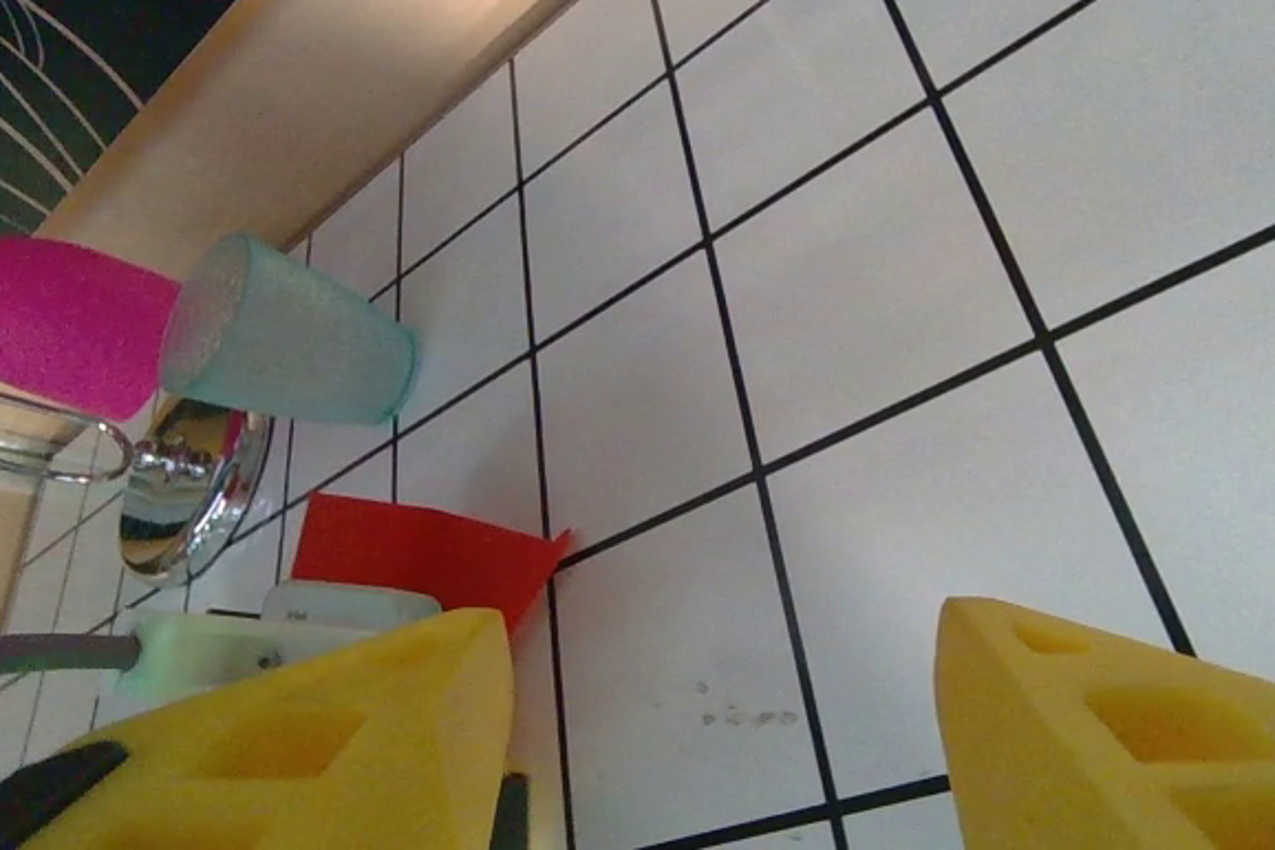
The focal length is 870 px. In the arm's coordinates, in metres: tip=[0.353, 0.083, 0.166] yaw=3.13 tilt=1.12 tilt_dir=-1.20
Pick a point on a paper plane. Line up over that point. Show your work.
Paper plane: pixel (415, 553)
Where the gripper would land: (1129, 739)
Error right in the picture: about -0.241 m
Error up in the picture: about 0.079 m
Picture right, in the arm's axes = (cos(yaw), sin(yaw)) = (cos(3.13), sin(3.13)) = (-1.000, 0.012)
Picture up, in the arm's axes = (-sin(yaw), cos(yaw)) = (-0.012, -1.000)
Move = error right * picture right + error up * picture up = -0.241 * (-1.000, 0.012) + 0.079 * (-0.012, -1.000) = (0.240, -0.082) m
Goal = tip + move = (0.353, 0.083) + (0.240, -0.082) = (0.593, 0.001) m
Distance to move = sqrt(0.240^2 + (-0.082)^2) = 0.254 m
Lined up already (within 0.02 m)? 0.254 >= 0.02, so no
